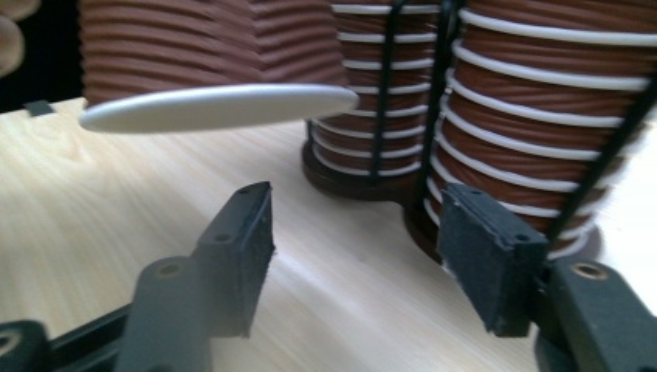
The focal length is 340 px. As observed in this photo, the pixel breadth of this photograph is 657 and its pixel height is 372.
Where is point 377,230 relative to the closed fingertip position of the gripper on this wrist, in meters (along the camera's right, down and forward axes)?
(0.021, 0.021, 0.094)

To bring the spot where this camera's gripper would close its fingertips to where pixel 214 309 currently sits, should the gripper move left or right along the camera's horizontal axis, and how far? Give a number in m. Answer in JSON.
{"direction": "left", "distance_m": 0.033}

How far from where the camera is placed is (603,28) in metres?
0.11

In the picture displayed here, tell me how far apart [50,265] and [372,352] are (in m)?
0.18

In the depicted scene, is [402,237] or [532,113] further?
[402,237]

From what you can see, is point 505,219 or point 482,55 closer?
point 505,219

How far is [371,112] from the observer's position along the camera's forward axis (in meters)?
0.20

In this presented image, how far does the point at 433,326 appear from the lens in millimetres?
152

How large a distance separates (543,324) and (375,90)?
0.499 feet

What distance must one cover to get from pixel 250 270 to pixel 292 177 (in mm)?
179

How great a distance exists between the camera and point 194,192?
23.8 centimetres

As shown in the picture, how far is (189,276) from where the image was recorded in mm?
64

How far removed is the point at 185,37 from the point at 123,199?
0.19m

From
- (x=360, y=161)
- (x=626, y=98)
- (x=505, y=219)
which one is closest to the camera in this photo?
(x=505, y=219)

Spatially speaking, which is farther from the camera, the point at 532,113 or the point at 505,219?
the point at 532,113

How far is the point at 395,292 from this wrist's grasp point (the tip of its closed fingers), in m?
0.08

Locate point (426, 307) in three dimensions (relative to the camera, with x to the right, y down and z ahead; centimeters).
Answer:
(4.7, 5.8, 16.0)

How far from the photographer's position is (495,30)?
0.13 meters

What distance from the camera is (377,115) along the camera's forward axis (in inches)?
7.86

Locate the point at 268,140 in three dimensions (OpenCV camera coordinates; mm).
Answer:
(-54, -41, 308)

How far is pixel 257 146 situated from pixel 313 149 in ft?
0.21

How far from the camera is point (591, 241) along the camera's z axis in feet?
0.59

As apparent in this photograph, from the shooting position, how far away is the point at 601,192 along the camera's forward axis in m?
0.15

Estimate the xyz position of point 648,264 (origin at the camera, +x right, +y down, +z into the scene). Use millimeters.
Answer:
(176, 43, 184)

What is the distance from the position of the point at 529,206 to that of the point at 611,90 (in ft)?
0.18

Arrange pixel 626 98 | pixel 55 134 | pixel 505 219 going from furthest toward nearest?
1. pixel 55 134
2. pixel 626 98
3. pixel 505 219

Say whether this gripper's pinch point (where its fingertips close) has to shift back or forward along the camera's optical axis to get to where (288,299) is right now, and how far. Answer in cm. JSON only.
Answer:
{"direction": "forward", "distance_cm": 5.1}
